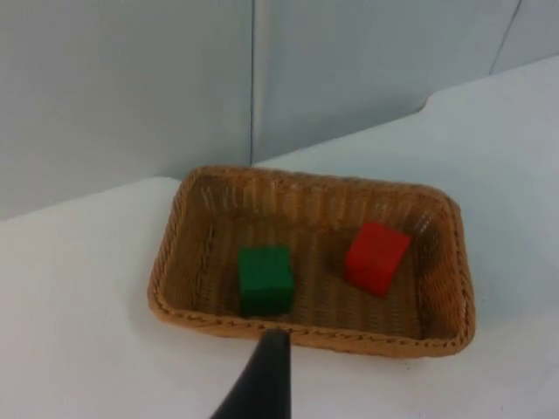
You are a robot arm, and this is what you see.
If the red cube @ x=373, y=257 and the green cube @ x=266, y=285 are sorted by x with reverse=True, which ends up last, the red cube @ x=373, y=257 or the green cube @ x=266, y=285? the green cube
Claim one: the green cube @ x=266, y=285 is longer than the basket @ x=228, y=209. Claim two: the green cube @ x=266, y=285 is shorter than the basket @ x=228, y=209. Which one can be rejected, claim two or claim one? claim one
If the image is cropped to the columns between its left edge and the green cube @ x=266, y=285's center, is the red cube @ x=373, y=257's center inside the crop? no
